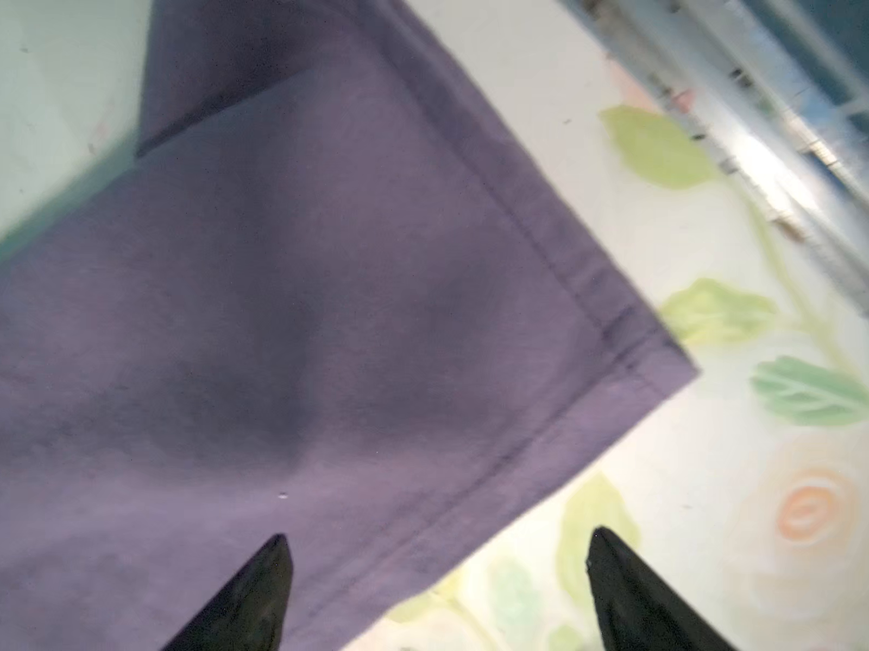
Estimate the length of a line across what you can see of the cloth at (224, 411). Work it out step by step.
Real span ~ 16.9 cm
Edge pixels: (69, 214), (383, 612)
Apparent span = sqrt((383 - 69)**2 + (612 - 214)**2) = 507 px
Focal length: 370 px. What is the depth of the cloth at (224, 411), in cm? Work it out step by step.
Depth = focal length * real span / apparent span = 370 * 16.9 / 507 = 12.3 cm
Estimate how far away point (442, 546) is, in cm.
13.8
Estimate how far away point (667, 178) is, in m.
0.119
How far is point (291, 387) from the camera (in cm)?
12.7
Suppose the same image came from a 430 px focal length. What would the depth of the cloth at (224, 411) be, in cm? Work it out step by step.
Depth = focal length * real span / apparent span = 430 * 16.9 / 507 = 14.3 cm
